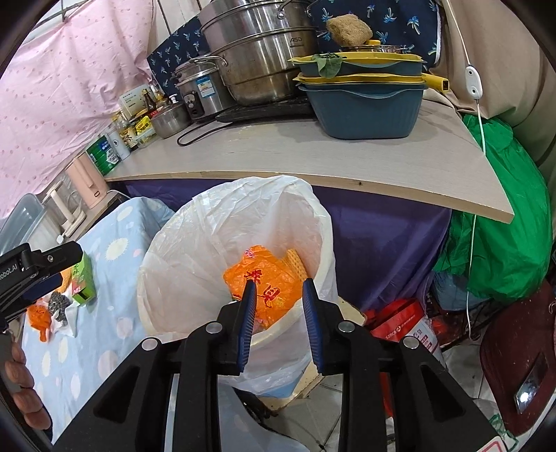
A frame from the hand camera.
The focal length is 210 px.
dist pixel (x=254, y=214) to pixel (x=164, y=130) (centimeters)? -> 71.3
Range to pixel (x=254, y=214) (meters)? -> 0.321
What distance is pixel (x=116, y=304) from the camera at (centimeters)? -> 24.6
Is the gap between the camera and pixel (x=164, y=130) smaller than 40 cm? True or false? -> false
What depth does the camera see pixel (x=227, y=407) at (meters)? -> 0.208
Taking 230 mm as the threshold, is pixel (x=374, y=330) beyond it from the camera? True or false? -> true
